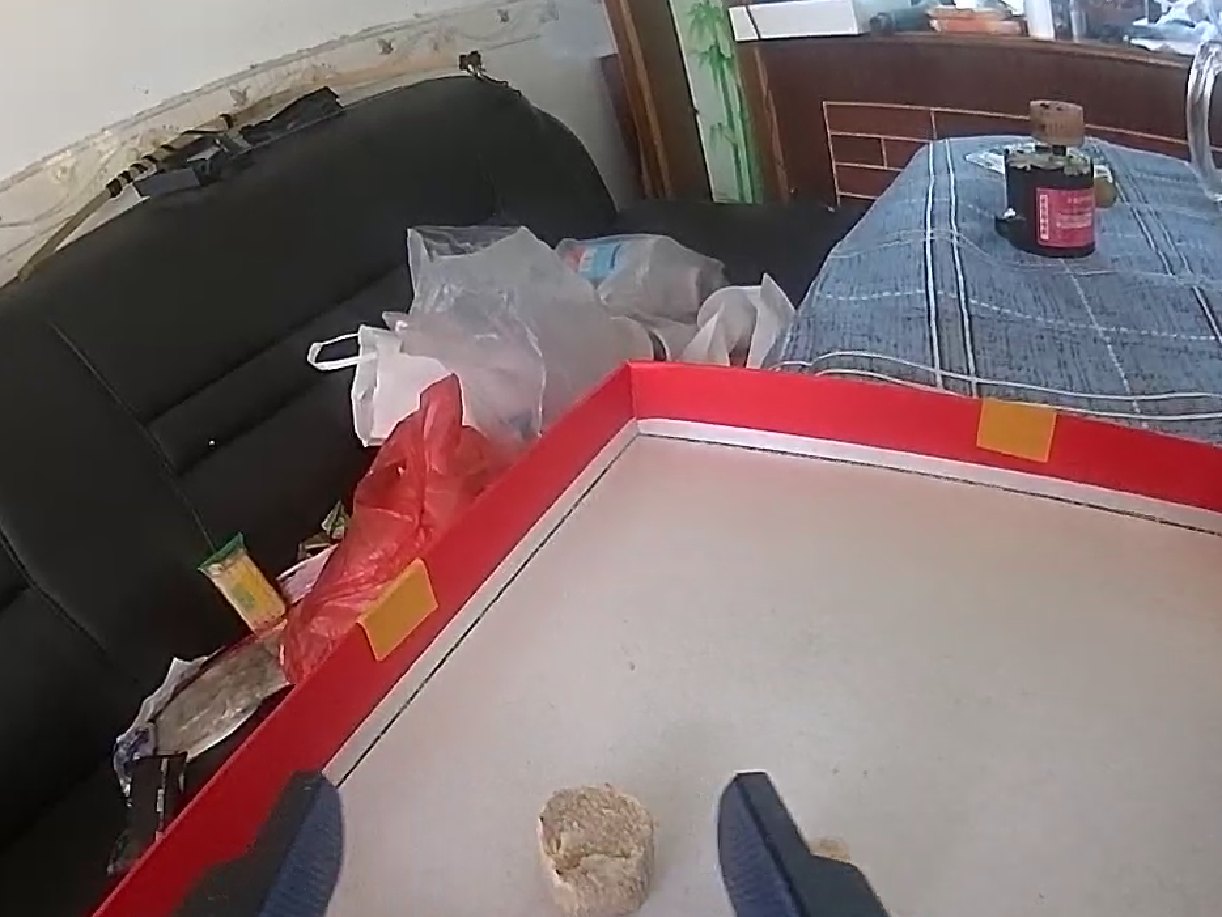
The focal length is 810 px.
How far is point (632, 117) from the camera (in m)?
1.331
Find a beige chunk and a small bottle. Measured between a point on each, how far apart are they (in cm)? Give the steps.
Beige chunk: at (592, 828), depth ≈ 14.1 cm
Small bottle: at (1049, 179), depth ≈ 34.0 cm
Gap across the image ≈ 38.5 cm
Depth gap = 34.0 - 14.1 = 19.9 cm
Distance = √(gap across the image² + depth gap²) = √(38.5² + 19.9²) = 43.3 cm
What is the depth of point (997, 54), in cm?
77.5
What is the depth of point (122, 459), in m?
0.791
